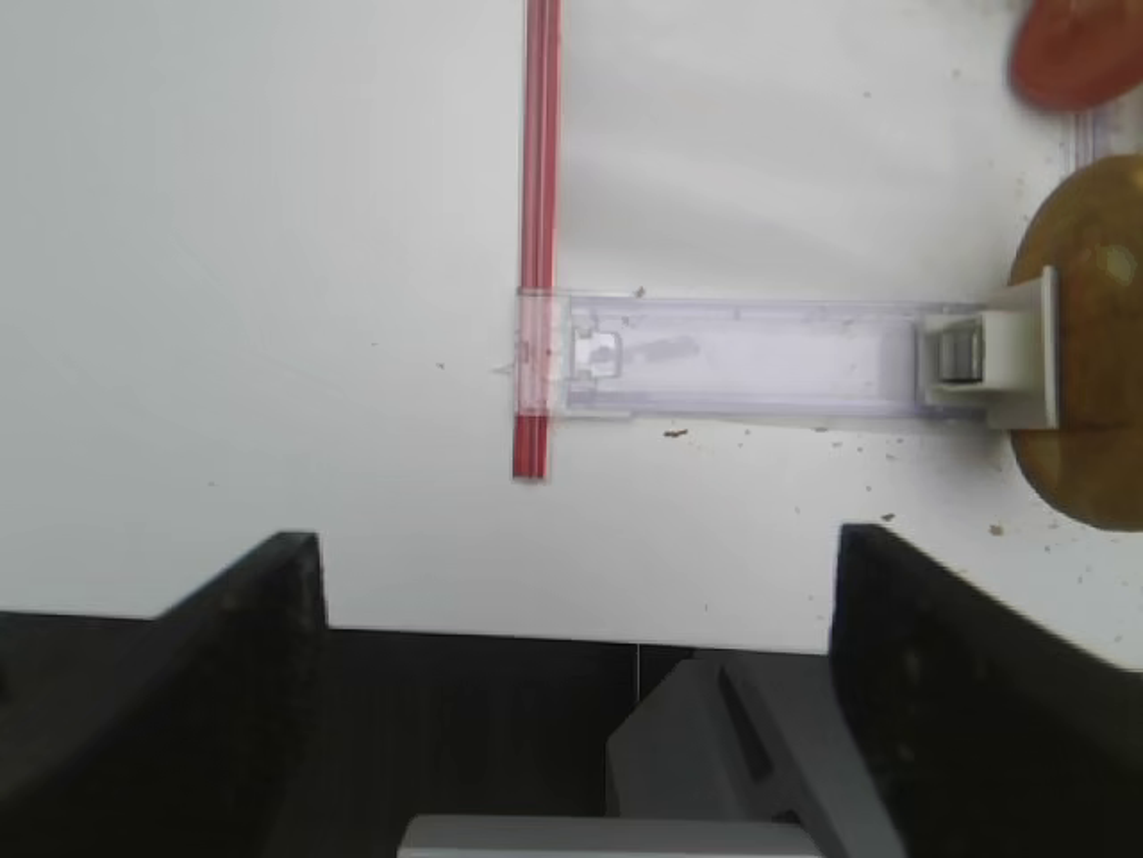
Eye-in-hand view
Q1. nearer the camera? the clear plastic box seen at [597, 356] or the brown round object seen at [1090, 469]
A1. The brown round object

